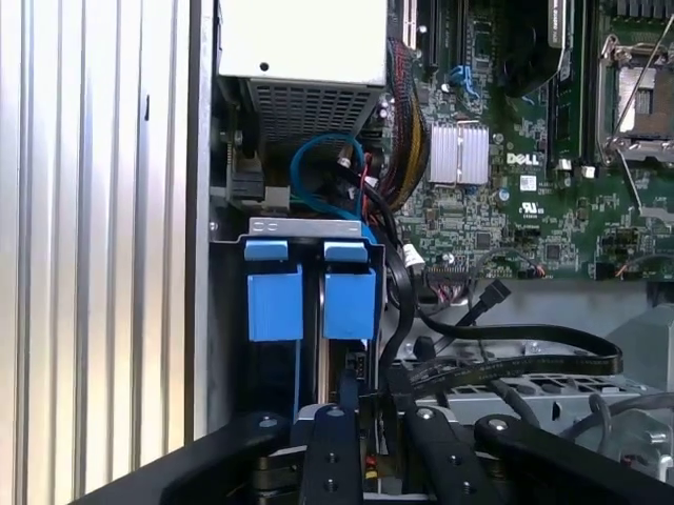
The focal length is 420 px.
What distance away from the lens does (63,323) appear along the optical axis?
0.974 feet

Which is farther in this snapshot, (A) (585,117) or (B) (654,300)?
(B) (654,300)

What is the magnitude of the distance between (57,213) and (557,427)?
0.357 m

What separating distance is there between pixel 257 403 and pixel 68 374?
0.141m

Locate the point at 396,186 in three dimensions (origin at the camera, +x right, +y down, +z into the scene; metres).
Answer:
(0.034, -0.041, 0.242)

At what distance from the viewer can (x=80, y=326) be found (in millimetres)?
299

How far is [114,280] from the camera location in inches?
11.87

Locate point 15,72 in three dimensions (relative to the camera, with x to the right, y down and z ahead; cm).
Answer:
(-22.7, -13.0, 29.0)

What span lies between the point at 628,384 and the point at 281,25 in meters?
0.284

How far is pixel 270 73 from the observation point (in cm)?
15.1

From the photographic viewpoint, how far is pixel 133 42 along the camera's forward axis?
0.301 m

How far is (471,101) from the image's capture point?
309 millimetres

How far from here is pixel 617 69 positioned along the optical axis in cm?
32.1

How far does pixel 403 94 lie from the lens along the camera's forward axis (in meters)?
0.227

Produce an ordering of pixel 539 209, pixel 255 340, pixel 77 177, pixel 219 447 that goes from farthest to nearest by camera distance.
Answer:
pixel 539 209 → pixel 77 177 → pixel 255 340 → pixel 219 447

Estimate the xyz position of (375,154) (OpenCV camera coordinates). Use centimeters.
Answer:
(2.5, -6.8, 27.5)

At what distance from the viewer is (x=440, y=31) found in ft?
0.998

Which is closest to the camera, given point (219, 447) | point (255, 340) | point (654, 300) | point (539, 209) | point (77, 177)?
point (219, 447)

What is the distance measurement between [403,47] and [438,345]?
200 millimetres

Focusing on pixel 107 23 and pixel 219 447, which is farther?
pixel 107 23

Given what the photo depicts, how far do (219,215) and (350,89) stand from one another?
0.072m

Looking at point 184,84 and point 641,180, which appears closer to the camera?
point 184,84

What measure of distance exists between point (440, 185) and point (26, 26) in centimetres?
31.4
